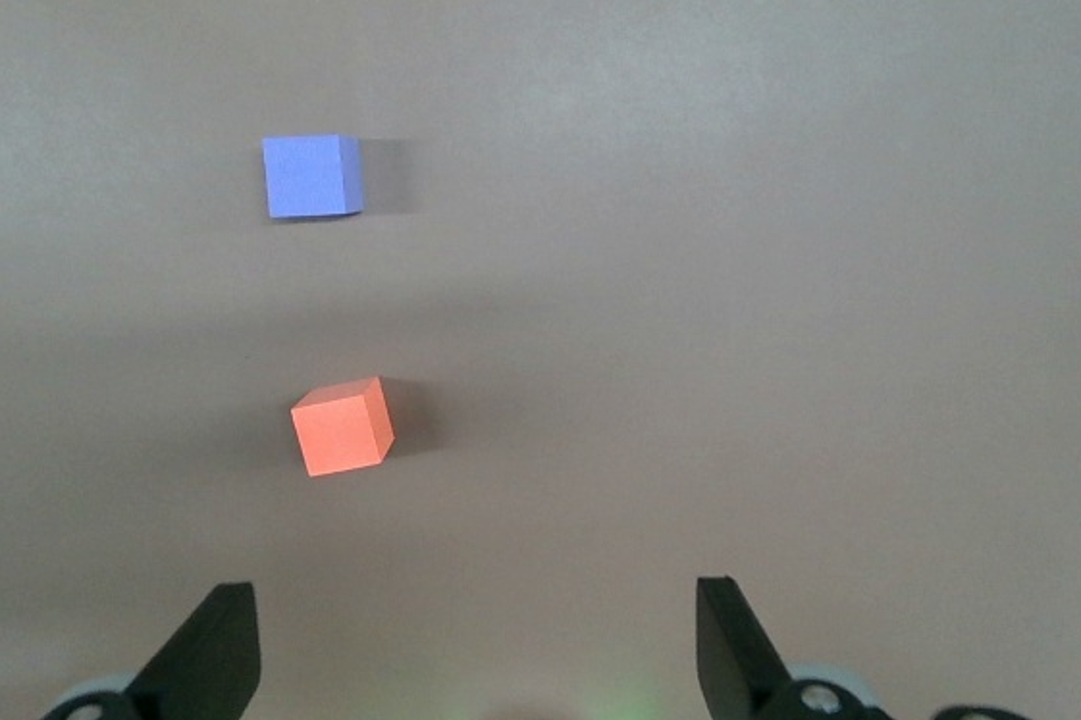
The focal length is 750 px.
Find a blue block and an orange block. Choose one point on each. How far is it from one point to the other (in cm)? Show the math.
Blue block: pixel (311, 168), depth: about 57.0 cm
Orange block: pixel (343, 428), depth: about 60.7 cm
Gap in the image plane: about 20.5 cm
Depth gap = 60.7 - 57.0 = 3.7 cm
Straight-line distance = sqrt(gap in the image plane^2 + depth gap^2) = sqrt(20.5^2 + 3.7^2) = 20.8 cm
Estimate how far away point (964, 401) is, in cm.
66.2
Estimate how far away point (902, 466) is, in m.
0.68
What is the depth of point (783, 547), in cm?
69.4
